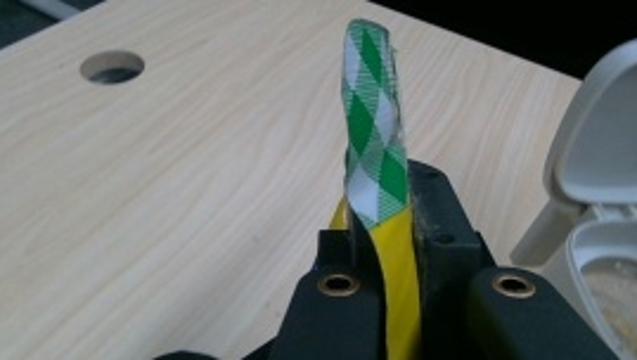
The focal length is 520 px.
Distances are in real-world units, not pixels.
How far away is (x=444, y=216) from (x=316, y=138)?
1.008 feet

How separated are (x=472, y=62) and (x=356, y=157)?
17.51 inches

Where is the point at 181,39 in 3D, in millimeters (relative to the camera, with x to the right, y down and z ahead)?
(-124, -128, 471)

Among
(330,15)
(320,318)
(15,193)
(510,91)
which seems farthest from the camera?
(330,15)

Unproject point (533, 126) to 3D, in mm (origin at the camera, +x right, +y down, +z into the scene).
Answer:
(184, -45, 428)

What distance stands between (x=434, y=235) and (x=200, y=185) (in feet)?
0.931

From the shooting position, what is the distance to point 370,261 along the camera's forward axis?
0.080 meters

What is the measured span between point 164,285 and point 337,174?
139mm

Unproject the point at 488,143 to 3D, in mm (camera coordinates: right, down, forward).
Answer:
(138, -30, 407)

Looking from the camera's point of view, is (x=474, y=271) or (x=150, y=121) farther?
(x=150, y=121)

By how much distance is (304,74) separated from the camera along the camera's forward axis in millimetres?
449

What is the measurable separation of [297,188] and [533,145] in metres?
0.202

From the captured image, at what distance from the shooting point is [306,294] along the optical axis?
0.072 metres

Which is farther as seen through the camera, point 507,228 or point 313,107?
point 313,107

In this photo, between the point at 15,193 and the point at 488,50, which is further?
the point at 488,50

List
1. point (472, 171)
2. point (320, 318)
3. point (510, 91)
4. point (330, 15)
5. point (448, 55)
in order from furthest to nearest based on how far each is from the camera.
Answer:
point (330, 15), point (448, 55), point (510, 91), point (472, 171), point (320, 318)

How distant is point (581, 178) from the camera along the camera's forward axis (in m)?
0.214

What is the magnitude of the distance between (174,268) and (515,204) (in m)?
0.234

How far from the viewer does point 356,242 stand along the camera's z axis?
0.273ft

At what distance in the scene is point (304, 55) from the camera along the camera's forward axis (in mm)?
469

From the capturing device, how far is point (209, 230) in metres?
0.323

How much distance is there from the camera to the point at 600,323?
0.180 m

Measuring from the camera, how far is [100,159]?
0.358 m
